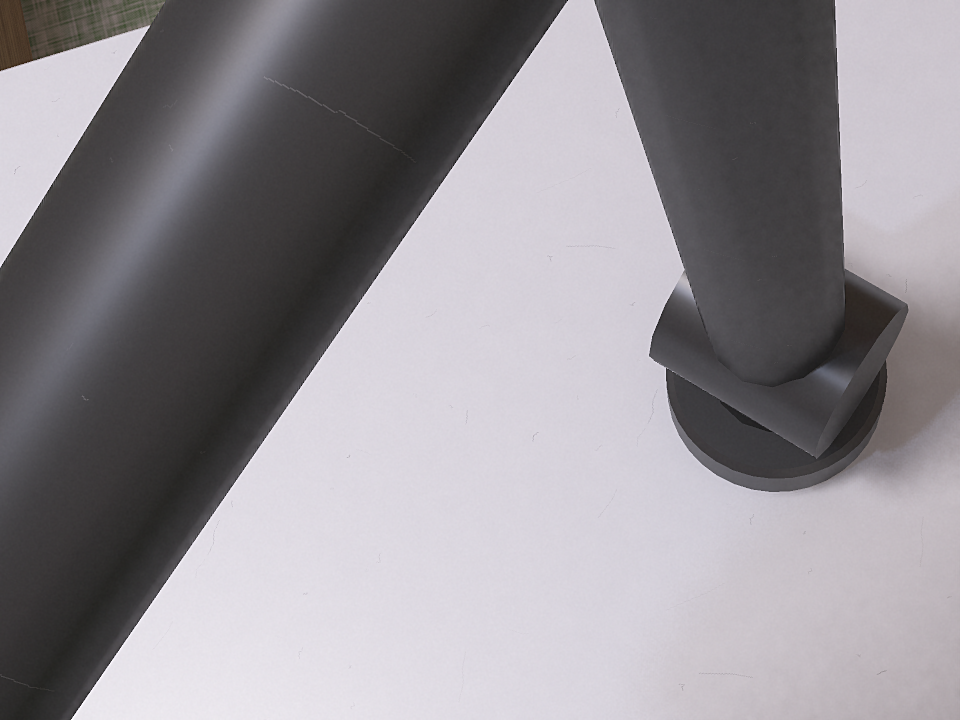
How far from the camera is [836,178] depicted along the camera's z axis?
2.203ft

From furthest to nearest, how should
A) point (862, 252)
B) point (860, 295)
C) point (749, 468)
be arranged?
1. point (862, 252)
2. point (749, 468)
3. point (860, 295)

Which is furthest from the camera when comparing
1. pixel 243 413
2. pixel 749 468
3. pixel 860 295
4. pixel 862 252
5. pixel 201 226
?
pixel 862 252

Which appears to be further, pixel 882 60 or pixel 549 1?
pixel 882 60

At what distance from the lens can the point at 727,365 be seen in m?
0.904

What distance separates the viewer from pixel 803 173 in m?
0.622

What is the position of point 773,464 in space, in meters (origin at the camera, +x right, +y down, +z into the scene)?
(0.150, 0.053, 0.980)

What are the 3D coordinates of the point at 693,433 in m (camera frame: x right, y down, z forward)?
(0.110, 0.038, 0.991)

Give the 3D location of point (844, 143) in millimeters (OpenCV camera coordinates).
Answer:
(203, -121, 1068)

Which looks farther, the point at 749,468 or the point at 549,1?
the point at 749,468

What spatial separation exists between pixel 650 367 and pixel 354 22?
69.8cm

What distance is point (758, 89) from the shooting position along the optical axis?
20.93 inches

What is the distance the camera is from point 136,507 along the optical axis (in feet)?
1.292

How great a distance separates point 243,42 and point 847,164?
2.450 feet

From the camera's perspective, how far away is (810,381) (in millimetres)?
893

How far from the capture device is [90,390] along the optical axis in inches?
15.00

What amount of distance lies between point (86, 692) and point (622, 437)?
62.0 centimetres

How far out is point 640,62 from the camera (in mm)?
526

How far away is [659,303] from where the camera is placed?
3.452ft

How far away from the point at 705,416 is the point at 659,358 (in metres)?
0.066

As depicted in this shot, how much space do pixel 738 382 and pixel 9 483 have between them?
0.569 meters

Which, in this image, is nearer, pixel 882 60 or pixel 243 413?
pixel 243 413

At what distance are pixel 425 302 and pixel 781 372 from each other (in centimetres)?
25.9
